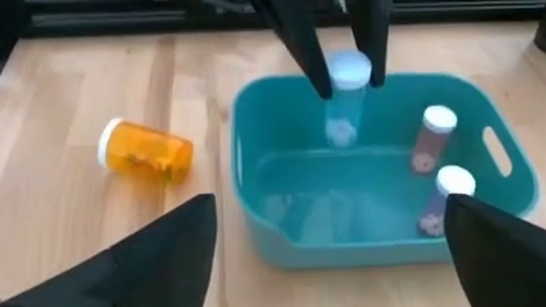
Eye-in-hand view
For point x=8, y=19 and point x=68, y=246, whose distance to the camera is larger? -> Point x=8, y=19 lies farther out.
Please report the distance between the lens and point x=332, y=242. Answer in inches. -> 13.5 in or so.
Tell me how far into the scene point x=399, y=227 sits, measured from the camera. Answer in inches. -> I'd estimate 13.9 in.
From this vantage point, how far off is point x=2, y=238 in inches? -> Around 13.5 in.
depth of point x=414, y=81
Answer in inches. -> I'd estimate 14.4 in.
